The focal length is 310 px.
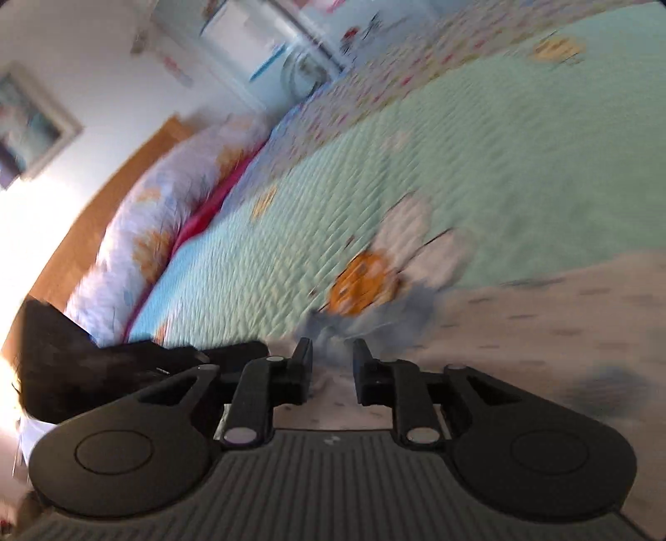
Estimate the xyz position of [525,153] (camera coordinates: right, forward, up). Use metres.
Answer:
(0.142, 0.190, 0.090)

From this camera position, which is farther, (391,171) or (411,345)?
(391,171)

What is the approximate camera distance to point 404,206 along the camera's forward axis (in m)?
0.262

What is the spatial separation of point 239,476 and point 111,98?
216.5cm

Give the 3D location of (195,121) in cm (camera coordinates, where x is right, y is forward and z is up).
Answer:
(-93.4, 172.1, 100.2)

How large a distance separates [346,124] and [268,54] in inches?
71.87

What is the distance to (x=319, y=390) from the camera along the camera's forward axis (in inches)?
7.33

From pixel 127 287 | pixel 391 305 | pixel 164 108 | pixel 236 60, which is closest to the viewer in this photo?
pixel 391 305

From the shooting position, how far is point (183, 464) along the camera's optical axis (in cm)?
4.7

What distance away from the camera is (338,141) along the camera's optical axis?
528mm

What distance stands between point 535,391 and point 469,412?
0.068 m

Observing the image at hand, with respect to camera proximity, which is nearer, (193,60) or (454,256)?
(454,256)

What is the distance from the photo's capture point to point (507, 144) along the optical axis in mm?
211

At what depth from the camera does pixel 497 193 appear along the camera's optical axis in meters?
0.191

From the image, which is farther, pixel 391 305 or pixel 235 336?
pixel 235 336

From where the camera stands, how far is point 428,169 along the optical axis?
0.270m

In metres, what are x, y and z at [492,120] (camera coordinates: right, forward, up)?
(0.148, 0.244, 0.146)

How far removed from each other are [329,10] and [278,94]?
31.42 inches

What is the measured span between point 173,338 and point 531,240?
59.2cm

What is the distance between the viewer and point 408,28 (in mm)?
1461

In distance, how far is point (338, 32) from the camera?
158.8 centimetres

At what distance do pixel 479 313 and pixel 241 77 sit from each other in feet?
8.287

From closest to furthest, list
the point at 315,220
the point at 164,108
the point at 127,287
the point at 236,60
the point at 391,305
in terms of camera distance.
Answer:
the point at 391,305 < the point at 315,220 < the point at 127,287 < the point at 164,108 < the point at 236,60
